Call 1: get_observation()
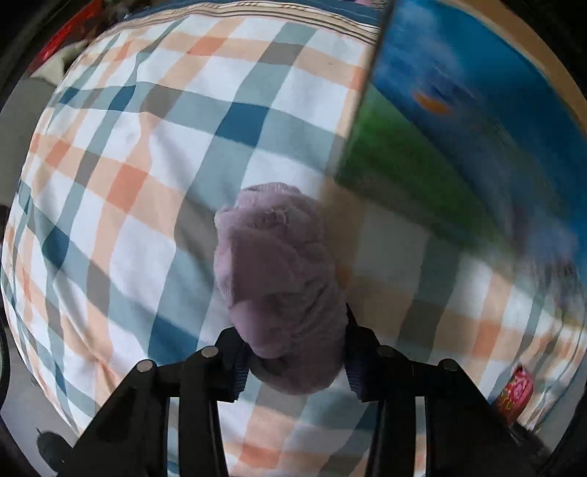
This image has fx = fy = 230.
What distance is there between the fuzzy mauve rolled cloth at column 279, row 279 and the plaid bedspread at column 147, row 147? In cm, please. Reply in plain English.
About 14.2 centimetres.
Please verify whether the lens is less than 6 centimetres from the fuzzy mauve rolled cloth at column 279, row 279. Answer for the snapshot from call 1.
no
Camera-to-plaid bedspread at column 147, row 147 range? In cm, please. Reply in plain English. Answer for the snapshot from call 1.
It's about 12.7 centimetres away.
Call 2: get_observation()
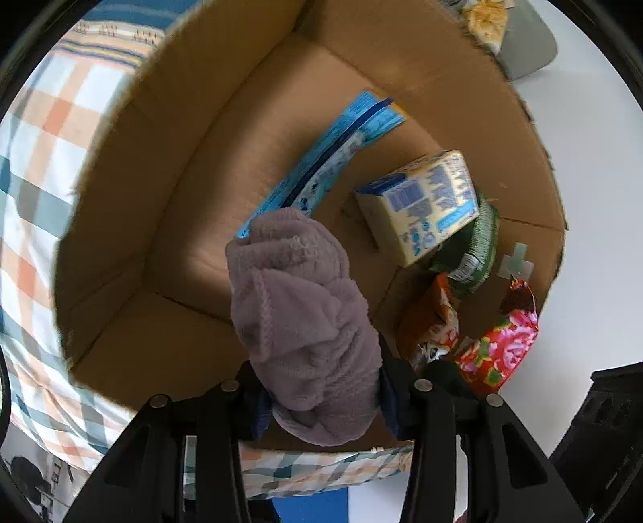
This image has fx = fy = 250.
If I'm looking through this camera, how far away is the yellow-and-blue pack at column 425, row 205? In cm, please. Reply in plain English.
17.2 centimetres from the camera.
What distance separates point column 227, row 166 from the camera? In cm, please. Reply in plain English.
That's 15.5 centimetres.
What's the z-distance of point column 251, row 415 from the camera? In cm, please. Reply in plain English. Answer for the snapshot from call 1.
Around 12.5 centimetres.
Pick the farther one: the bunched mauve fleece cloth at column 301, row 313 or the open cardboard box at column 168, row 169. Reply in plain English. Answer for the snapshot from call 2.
The open cardboard box, by depth.
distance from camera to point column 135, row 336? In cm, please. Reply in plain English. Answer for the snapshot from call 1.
Around 12.3 centimetres.
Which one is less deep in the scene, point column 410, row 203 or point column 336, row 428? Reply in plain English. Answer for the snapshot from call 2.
I'd say point column 336, row 428.
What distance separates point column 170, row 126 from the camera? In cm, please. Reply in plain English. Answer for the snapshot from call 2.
Approximately 8.2 centimetres.
